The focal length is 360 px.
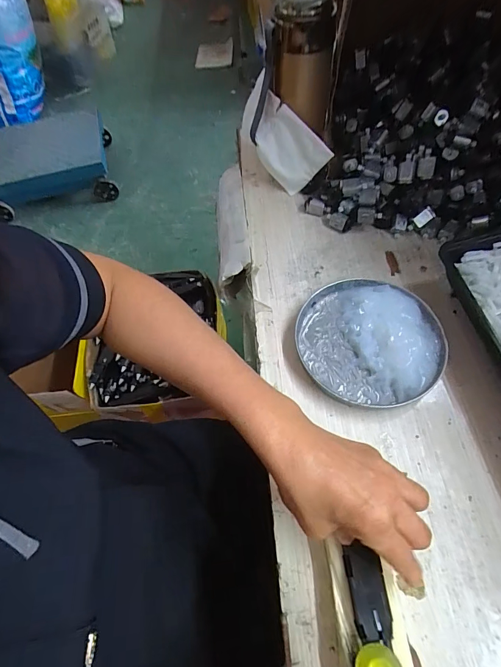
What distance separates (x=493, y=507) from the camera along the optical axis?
298 mm

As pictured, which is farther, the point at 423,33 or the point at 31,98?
the point at 31,98

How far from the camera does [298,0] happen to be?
361mm

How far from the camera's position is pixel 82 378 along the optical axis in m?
0.70

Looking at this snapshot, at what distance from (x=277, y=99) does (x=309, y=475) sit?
1.374ft

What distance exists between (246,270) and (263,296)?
0.04 m

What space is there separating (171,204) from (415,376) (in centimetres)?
136.7

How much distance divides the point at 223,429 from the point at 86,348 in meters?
0.40

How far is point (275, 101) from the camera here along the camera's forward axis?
0.43 metres

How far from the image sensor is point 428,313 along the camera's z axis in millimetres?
373

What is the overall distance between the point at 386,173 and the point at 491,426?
0.30 metres

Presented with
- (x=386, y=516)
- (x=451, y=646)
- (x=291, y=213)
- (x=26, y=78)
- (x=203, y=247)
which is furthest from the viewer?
(x=26, y=78)

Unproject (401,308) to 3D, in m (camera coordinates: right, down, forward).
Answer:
(0.158, -0.026, 0.376)

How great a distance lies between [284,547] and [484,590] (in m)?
0.15

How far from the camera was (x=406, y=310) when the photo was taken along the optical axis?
37.5cm

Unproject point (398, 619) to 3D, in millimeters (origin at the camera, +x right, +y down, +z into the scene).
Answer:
(109, 210, 264)

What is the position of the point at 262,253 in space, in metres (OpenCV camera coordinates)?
(0.015, -0.100, 0.448)

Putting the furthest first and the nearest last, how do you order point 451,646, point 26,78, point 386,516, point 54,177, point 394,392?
point 26,78 → point 54,177 → point 394,392 → point 451,646 → point 386,516

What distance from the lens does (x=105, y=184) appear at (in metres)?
1.55

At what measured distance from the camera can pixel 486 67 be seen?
1.424 ft

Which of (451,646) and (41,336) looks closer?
(41,336)

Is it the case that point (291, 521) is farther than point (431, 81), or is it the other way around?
point (431, 81)

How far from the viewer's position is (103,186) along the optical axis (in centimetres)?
156.4
